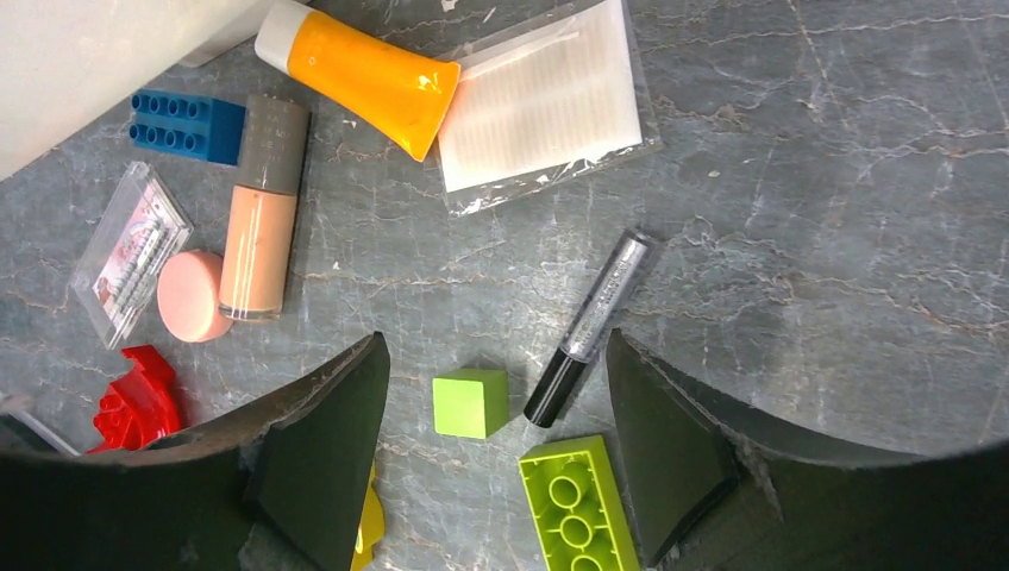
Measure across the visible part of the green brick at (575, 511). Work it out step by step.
Actual span: about 3.6 cm
Edges: (534, 523), (619, 499)
Span in the image = sqrt((619 - 534)^2 + (523 - 499)^2) = 88 px
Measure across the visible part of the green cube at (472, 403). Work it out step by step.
Actual span: about 3.3 cm
Edges: (433, 403), (508, 403)
Span in the image = 508 - 433 = 75 px
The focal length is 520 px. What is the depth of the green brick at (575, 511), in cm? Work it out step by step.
Depth = focal length * actual span / span in the image = 520 * 3.6 / 88 = 21.3 cm
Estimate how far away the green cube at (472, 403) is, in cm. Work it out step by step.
Depth = focal length * actual span / span in the image = 520 * 3.3 / 75 = 22.9 cm
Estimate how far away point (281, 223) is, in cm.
26.9
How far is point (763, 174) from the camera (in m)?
0.19
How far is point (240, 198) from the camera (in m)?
0.26
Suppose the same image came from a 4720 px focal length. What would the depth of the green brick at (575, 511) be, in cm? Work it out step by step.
Depth = focal length * actual span / span in the image = 4720 * 3.6 / 88 = 193.1 cm
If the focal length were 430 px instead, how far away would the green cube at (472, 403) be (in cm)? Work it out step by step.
Depth = focal length * actual span / span in the image = 430 * 3.3 / 75 = 18.9 cm
